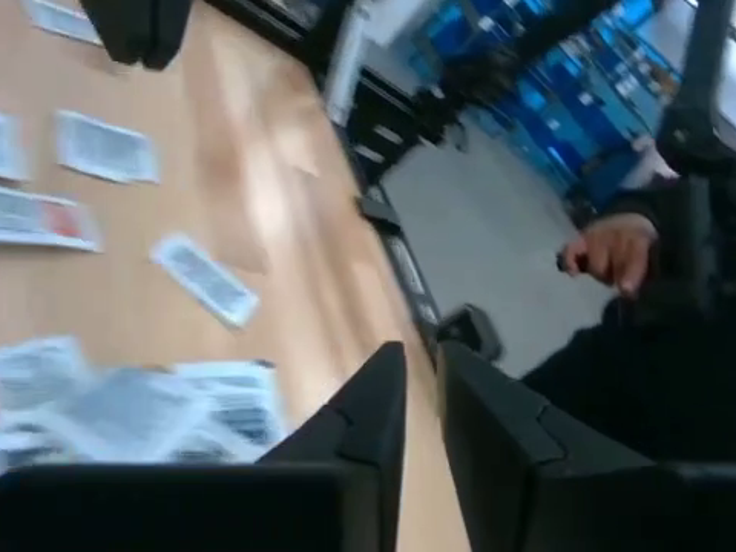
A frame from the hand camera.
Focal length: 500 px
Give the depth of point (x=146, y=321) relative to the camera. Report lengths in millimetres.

Around 247 mm.

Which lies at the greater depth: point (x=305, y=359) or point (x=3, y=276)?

Point (x=305, y=359).

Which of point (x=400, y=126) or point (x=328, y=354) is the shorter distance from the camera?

Point (x=328, y=354).

